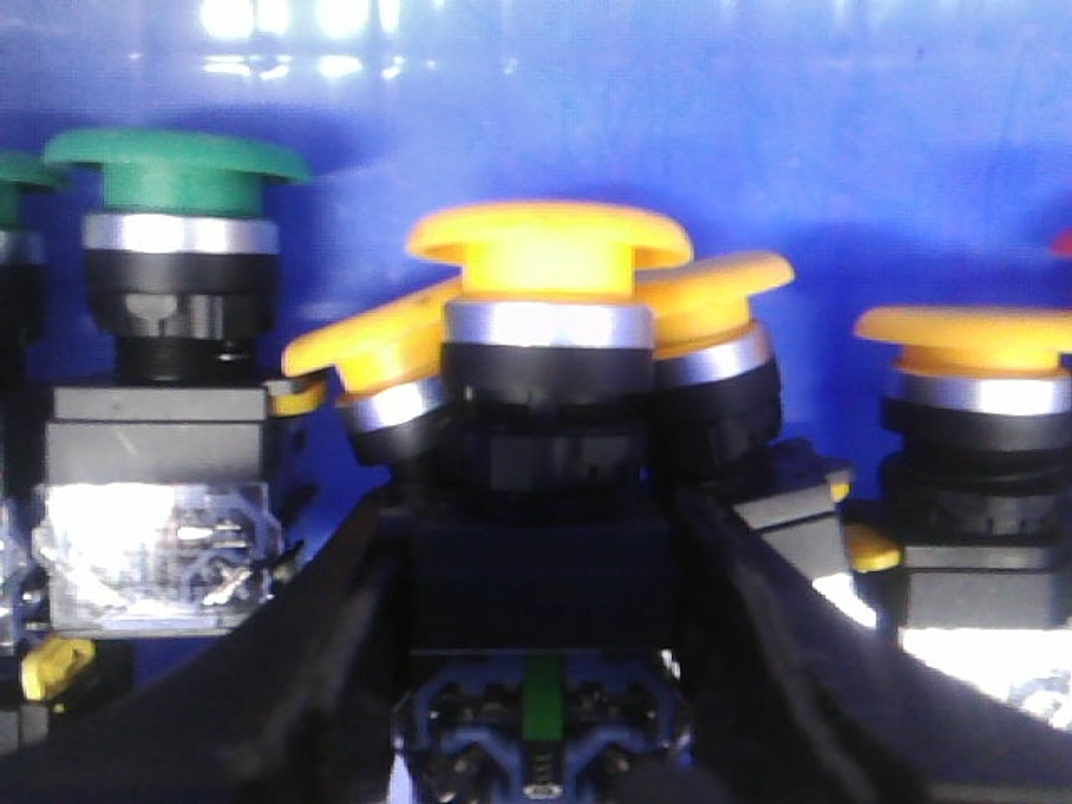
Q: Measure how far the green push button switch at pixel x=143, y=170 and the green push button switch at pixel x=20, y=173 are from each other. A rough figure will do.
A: 2cm.
